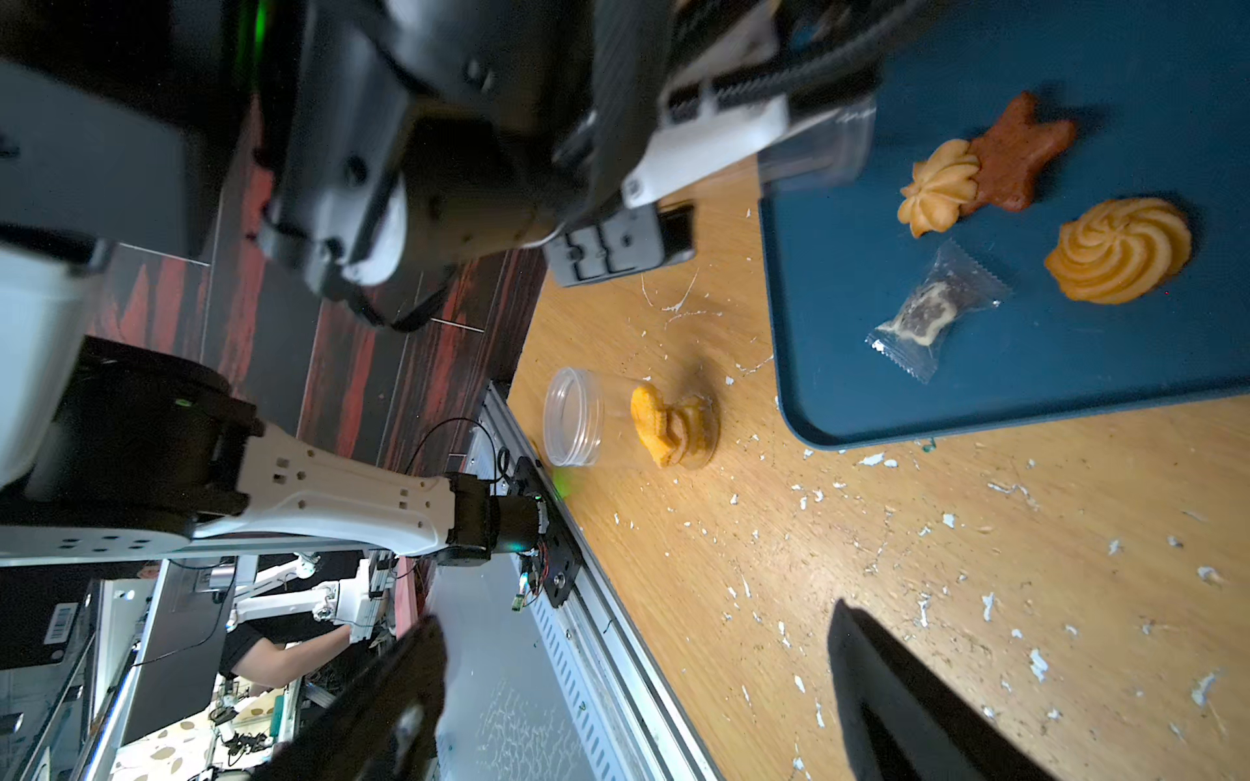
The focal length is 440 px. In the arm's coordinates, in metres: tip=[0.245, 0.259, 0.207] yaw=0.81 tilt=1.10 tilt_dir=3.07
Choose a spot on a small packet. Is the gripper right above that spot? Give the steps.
Small packet: at (938, 314)
Where the gripper would land: (953, 578)
Gap right in the picture ≈ 0.021 m (measured parallel to the ground, though from here the point appears left of the landing spot)
Gap up in the picture ≈ 0.118 m
Picture right, in the arm's axes = (cos(yaw), sin(yaw)) = (cos(0.81), sin(0.81)) = (0.689, 0.724)
Picture up, in the arm's axes = (-sin(yaw), cos(yaw)) = (-0.724, 0.689)
Move = gap right * picture right + gap up * picture up = 0.021 * (0.689, 0.724) + 0.118 * (-0.724, 0.689) = (-0.071, 0.097) m
New position = tip + move = (0.245, 0.259) + (-0.071, 0.097) = (0.174, 0.356) m
Length of the move = sqrt((-0.071)^2 + 0.097^2) = 0.120 m
Lined up (within 0.02 m)? 0.120 >= 0.02, so no
